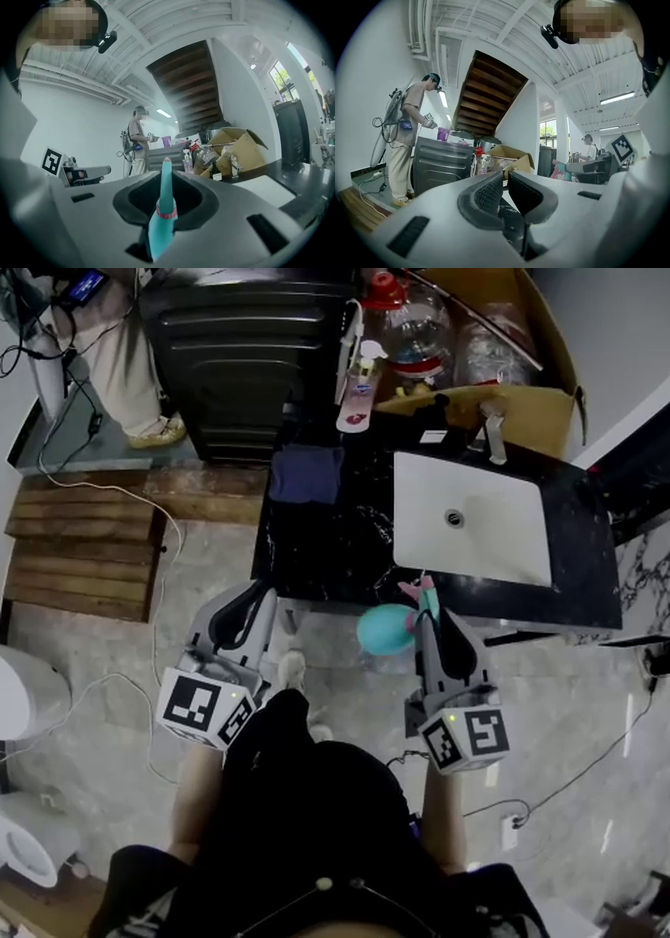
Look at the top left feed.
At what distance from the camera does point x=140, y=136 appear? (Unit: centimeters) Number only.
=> 108.0
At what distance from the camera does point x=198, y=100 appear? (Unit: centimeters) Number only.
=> 178.2
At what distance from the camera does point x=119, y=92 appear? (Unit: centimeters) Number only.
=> 154.1
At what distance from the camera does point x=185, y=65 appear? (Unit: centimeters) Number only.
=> 126.6
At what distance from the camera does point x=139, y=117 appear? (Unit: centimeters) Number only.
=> 121.7
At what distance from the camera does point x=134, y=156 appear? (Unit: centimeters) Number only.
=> 107.8
